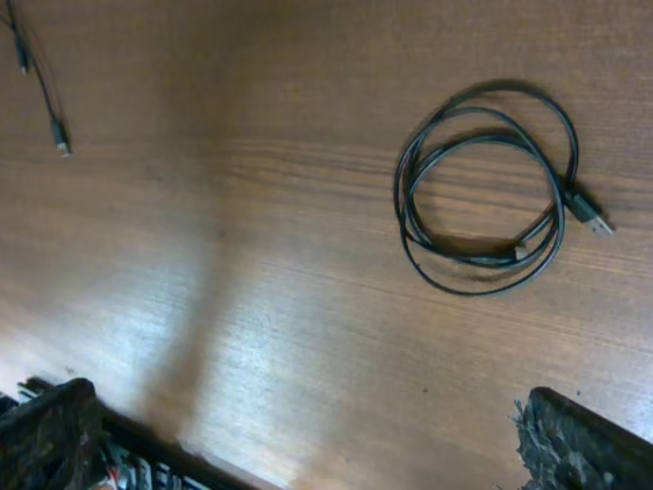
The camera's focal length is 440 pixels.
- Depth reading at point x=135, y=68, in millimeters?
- 423 millimetres.
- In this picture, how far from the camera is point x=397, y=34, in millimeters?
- 298 millimetres.
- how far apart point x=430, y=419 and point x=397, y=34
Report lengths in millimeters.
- 282 millimetres.
